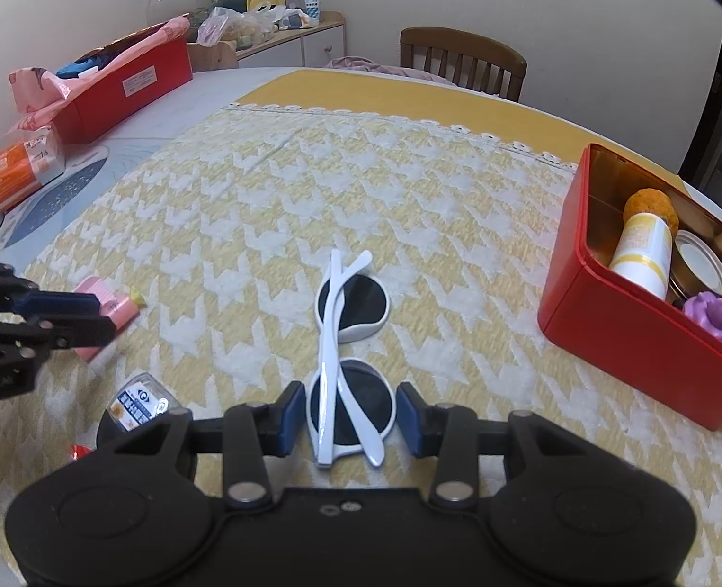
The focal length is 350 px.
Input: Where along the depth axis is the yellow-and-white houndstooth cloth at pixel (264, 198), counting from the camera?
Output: around 27.7 cm
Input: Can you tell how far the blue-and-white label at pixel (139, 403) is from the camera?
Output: around 14.5 cm
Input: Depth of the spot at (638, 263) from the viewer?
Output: around 16.3 cm
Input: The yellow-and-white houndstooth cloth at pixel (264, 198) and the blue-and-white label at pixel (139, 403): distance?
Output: around 19.0 cm
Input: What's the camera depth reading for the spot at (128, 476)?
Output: around 5.0 cm
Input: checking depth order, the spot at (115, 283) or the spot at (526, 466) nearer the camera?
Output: the spot at (526, 466)
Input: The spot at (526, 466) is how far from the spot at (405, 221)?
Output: around 21.4 cm
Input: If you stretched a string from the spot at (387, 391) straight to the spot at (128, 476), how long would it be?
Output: around 12.0 cm
